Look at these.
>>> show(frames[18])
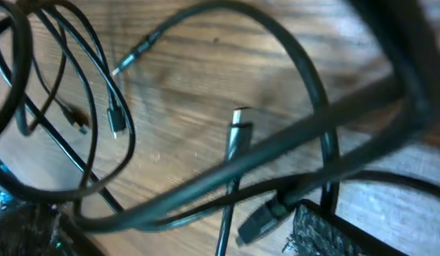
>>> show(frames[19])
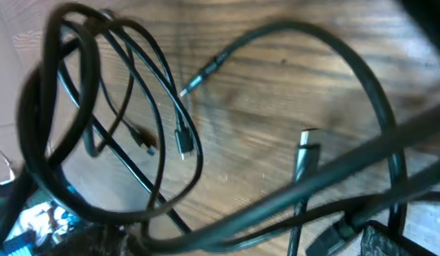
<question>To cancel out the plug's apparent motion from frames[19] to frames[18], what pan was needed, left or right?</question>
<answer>left</answer>
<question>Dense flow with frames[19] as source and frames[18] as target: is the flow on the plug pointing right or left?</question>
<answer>left</answer>
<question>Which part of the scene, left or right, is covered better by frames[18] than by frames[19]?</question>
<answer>right</answer>
